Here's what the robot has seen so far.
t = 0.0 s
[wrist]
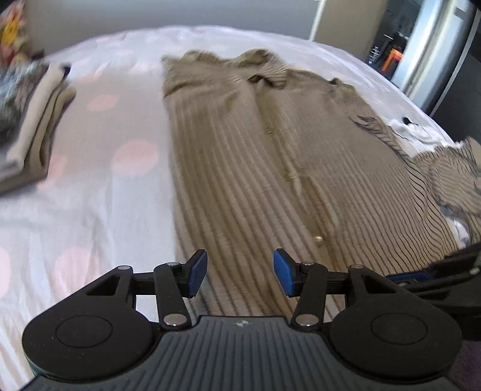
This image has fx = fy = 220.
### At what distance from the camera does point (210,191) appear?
239 millimeters.

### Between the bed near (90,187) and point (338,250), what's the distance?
288 millimeters.

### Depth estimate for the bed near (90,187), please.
219 millimeters.

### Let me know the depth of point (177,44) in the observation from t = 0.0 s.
534 millimeters.

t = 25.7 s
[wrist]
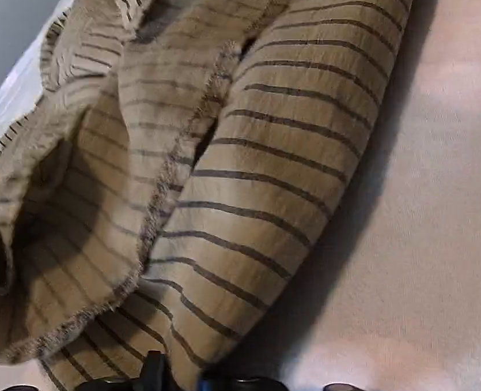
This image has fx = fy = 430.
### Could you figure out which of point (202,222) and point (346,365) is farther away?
Point (202,222).

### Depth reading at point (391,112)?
144 millimeters.

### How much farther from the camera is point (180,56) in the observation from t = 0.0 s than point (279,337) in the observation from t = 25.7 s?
335 millimeters.

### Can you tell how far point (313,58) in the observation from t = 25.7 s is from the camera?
138 millimeters.

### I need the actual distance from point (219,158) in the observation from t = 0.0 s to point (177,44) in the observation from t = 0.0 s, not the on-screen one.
528 millimeters.

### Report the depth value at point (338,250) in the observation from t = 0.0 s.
221 millimeters.

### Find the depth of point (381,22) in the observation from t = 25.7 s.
139 millimeters.

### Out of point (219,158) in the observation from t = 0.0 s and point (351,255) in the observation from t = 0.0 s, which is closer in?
Point (351,255) in the observation from t = 0.0 s.

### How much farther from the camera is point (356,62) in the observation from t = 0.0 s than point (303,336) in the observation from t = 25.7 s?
636 millimeters.

